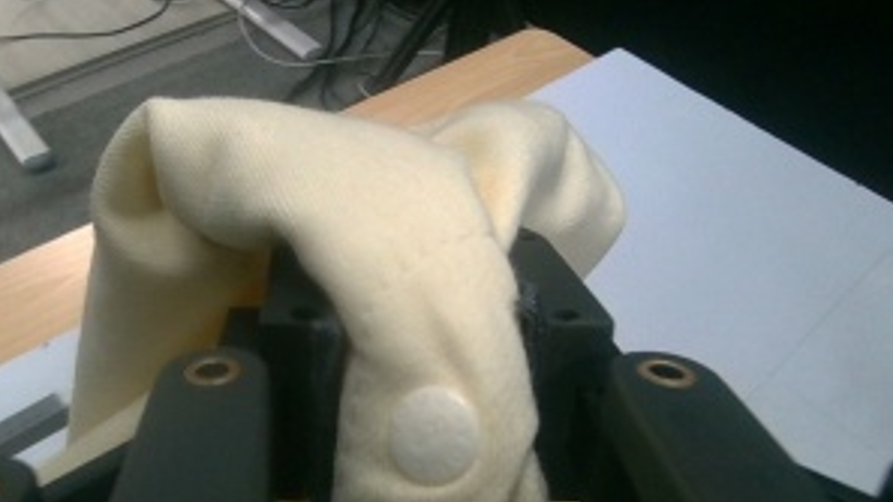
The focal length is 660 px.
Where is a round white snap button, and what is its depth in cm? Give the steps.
Position in the image: (434, 434)
Opposite edges: (395, 415), (473, 462)
Size in pixels = √((473 - 395)² + (462 - 415)²) = 91 px
Real size ≈ 1.1 cm
Distance = focal length × real size / size in pixels = 660 × 1.1 / 91 = 8.0 cm
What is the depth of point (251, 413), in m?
0.071
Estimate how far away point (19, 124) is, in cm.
148.9
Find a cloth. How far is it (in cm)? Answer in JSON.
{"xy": [401, 278], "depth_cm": 8.3}
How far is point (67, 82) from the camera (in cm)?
168.2
